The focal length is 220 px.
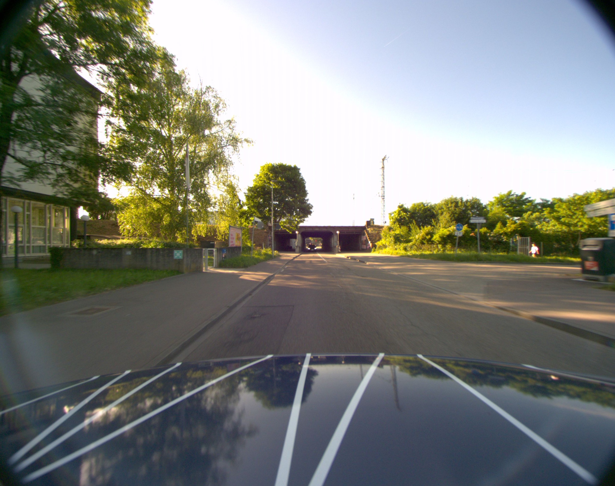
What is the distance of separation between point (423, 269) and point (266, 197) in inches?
709

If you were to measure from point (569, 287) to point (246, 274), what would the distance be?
13.4 meters

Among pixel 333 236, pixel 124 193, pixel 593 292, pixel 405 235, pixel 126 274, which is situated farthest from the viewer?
pixel 333 236

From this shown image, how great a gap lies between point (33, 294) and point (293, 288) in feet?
22.9

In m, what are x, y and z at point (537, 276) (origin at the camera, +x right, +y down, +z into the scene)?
(10.59, 1.44, 10.01)

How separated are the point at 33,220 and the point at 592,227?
46236 mm

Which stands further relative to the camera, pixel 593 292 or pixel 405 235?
pixel 405 235

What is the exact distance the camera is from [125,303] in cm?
577

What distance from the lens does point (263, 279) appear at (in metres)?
9.76

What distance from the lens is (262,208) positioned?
81.2 ft

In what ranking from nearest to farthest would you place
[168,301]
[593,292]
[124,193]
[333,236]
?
1. [168,301]
2. [593,292]
3. [124,193]
4. [333,236]

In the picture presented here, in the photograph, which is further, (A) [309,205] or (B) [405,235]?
(B) [405,235]

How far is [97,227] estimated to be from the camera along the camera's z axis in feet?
108

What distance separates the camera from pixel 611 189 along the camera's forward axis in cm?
4367

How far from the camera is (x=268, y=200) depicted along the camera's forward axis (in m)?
24.9

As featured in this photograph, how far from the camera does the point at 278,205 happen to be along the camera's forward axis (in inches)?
1002

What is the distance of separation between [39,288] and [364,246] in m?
44.4

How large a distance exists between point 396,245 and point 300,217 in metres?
14.8

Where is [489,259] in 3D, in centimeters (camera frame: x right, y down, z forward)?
(1429, 110, 1707)

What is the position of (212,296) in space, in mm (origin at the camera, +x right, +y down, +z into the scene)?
(-3012, 1589, 6773)

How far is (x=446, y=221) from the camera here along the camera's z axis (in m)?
30.4

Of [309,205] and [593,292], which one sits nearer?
[593,292]

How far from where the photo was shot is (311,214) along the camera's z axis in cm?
2966
